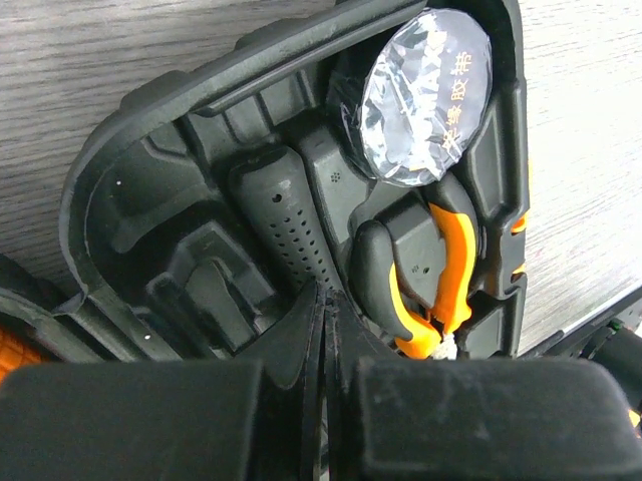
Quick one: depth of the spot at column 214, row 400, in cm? approx. 3.3 cm
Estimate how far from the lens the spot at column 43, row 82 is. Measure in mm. approx. 104 mm
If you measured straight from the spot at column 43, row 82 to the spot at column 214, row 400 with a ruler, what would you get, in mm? approx. 104 mm
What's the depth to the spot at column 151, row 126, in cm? approx. 8.7 cm
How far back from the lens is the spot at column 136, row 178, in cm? approx. 11.5 cm
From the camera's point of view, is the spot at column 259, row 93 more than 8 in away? no
